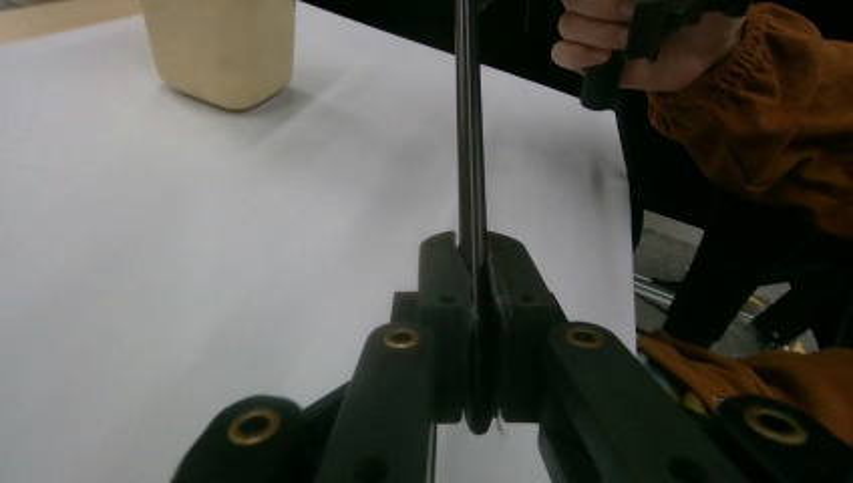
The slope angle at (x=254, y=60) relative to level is 88 degrees.
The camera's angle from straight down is 49 degrees.
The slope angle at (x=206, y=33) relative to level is 89 degrees.
